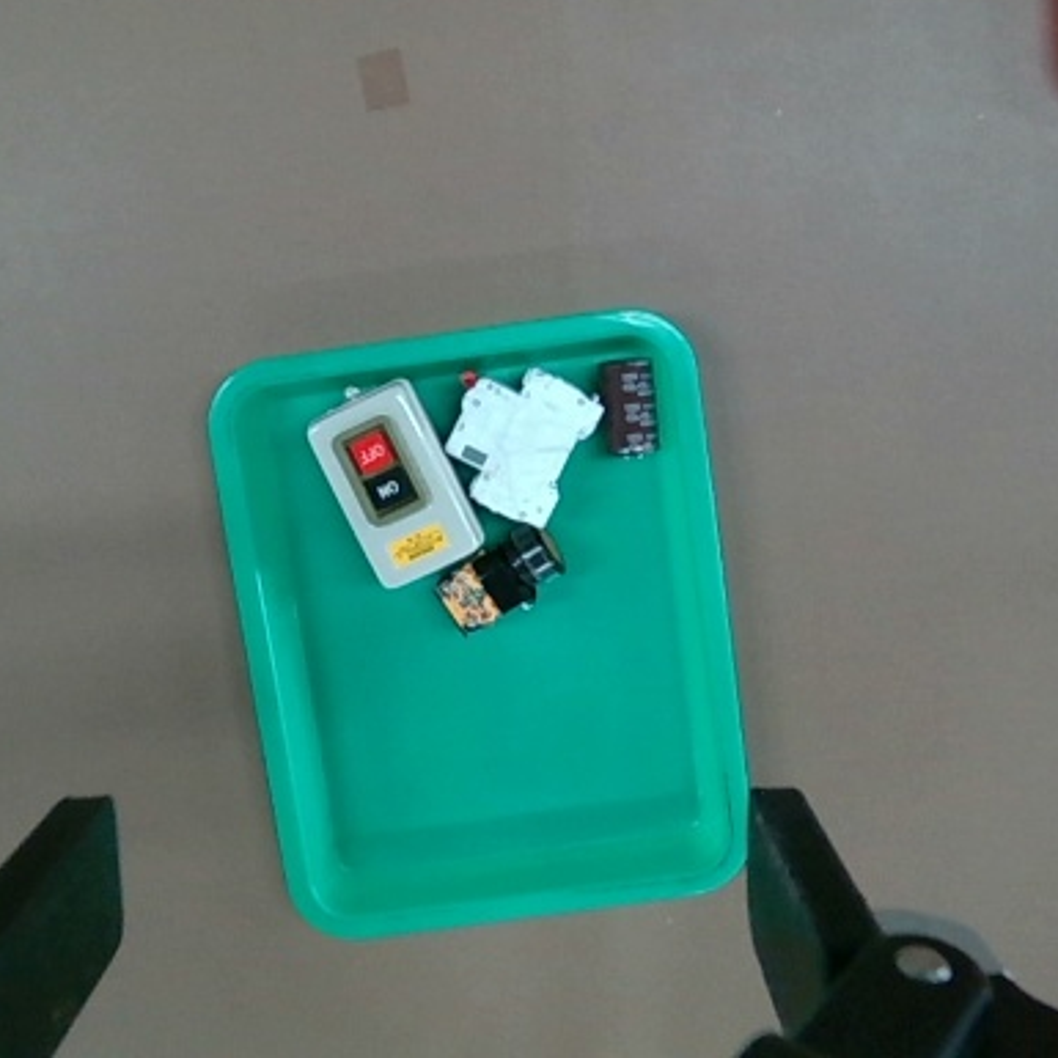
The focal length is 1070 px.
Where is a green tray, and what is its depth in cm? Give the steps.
Position in the image: (542, 762)
Endpoints: (444, 336), (521, 916)
Size in the image = √((521 - 444)² + (916 - 336)²) = 585 px
True size ≈ 32.8 cm
Distance from the camera = focal length × true size / size in the image = 1070 × 32.8 / 585 = 60.0 cm
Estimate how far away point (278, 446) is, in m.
0.59
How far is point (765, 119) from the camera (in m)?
0.57
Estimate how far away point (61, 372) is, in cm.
59.1
